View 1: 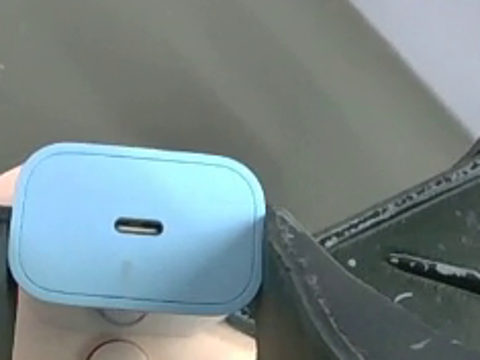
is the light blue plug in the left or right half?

Left.

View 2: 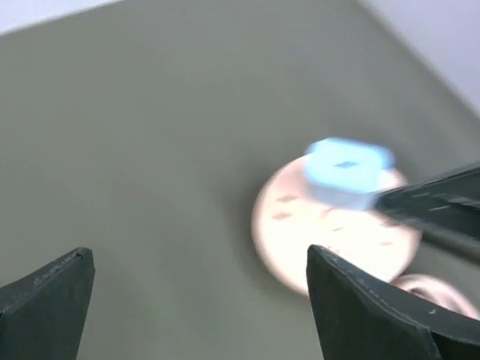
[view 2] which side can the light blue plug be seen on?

Right.

